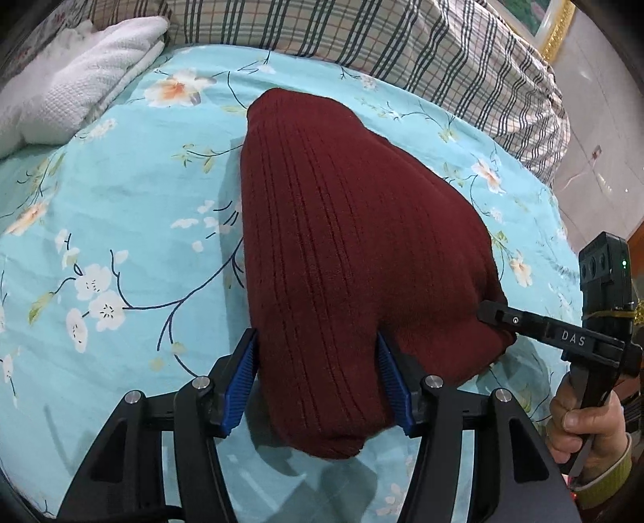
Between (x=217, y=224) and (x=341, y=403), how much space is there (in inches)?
6.08

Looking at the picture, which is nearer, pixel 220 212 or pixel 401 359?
pixel 401 359

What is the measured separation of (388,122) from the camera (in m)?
0.391

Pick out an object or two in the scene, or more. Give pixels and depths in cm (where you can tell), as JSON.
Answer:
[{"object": "white towel", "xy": [72, 89]}, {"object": "light blue floral bedsheet", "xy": [120, 209], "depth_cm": 15.3}, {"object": "dark red ribbed knit sweater", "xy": [346, 241], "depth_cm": 11.6}, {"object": "plaid quilt", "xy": [402, 44]}]

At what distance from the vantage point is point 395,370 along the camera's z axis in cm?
8.6

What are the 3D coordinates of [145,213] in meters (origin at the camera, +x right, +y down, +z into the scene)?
(-0.138, -0.047, 0.161)

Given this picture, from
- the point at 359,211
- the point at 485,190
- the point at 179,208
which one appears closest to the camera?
the point at 359,211

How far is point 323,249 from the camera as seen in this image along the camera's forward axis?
11.3cm

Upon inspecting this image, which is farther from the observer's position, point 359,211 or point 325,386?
point 359,211

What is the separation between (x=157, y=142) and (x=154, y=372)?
0.232m

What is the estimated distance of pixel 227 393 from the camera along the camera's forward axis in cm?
7.2

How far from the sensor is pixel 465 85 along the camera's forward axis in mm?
429

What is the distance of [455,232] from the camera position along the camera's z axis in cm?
17.2

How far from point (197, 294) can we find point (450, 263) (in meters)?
0.166

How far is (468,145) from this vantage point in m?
0.485

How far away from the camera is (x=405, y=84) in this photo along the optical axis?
0.440m

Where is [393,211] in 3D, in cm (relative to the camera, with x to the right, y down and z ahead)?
(4.4, -3.5, 13.8)

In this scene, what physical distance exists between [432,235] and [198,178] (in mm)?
198
